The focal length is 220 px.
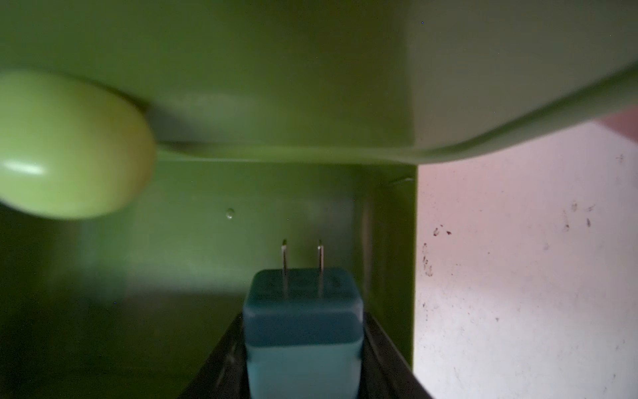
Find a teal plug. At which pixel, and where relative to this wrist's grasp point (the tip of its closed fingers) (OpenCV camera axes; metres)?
(302, 297), offset (-0.003, -0.020, -0.020)

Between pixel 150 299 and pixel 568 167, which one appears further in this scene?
pixel 568 167

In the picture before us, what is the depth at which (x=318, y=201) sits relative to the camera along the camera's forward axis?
14.8 centimetres

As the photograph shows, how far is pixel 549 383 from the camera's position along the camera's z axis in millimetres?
148

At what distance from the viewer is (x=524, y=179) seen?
16.1cm

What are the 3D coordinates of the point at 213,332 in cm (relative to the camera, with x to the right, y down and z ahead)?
(-6.0, 7.8, 14.0)

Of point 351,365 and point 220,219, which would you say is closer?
point 351,365

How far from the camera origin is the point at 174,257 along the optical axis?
0.14 m

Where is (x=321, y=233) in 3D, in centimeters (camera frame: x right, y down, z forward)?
(0.8, 2.1, 14.7)

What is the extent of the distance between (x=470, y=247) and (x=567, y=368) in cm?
9.7

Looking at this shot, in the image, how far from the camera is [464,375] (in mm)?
146

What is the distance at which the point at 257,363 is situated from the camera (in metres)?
0.07

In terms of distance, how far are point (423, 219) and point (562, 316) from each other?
11.2 cm

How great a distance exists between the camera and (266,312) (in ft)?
0.24

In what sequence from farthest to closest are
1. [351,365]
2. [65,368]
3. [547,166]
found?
1. [547,166]
2. [65,368]
3. [351,365]

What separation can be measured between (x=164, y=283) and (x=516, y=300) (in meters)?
0.23

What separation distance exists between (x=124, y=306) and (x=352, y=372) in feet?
0.47

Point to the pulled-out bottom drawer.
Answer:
(396, 259)

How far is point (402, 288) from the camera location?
0.359 ft
